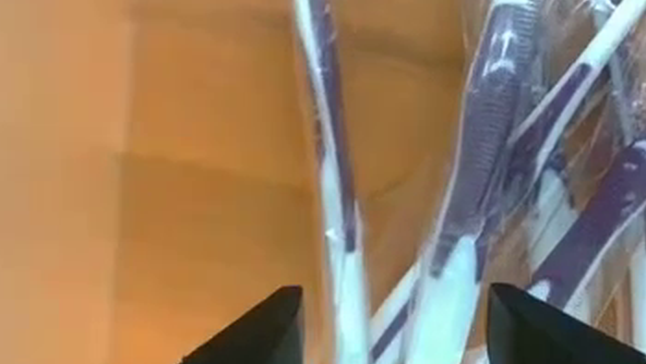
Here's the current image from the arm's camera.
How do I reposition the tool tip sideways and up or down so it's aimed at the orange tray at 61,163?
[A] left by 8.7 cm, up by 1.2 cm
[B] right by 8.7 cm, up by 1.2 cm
A
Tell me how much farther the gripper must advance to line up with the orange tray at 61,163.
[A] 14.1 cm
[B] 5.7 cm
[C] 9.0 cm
B
